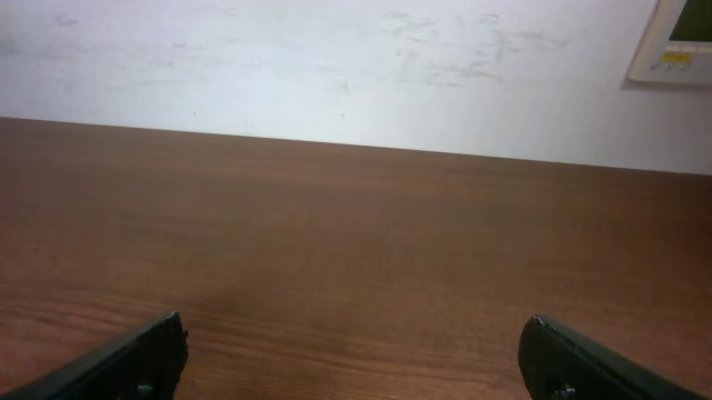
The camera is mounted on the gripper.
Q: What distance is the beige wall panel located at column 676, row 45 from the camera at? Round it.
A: 19 inches, roughly.
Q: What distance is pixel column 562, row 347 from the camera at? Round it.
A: 3 inches, roughly.
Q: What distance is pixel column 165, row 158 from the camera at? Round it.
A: 22 inches, roughly.
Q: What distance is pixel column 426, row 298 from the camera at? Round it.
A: 13 inches, roughly.
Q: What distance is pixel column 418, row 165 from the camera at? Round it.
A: 23 inches, roughly.
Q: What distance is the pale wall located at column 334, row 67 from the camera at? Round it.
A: 23 inches, roughly.
